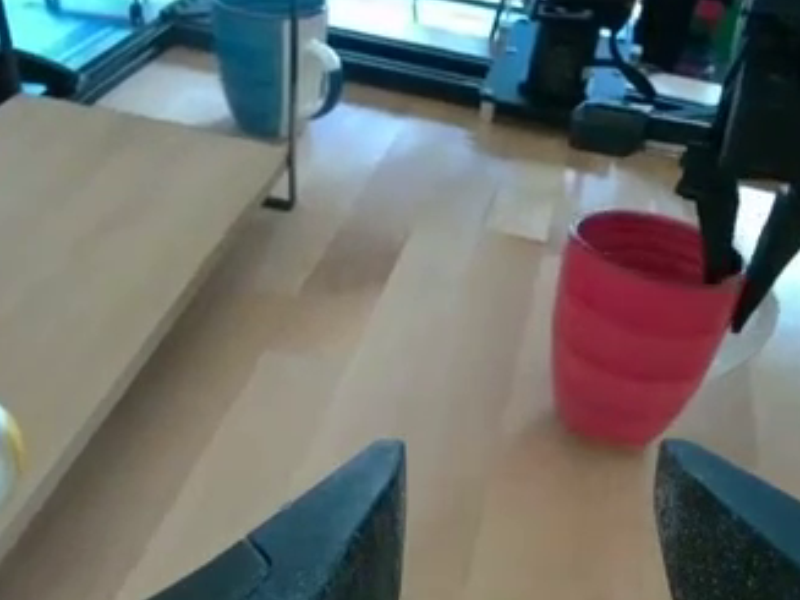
Q1. Suppose the red mug at (x=639, y=324) stays put and the gripper edges left from the camera's view. Does the gap between them shrink?
A1. no

Q2. If the gripper's shell got scuffed by the red mug at (x=639, y=324), which side, left or right in the camera's view, would the scuff least likely be on?
A2. left

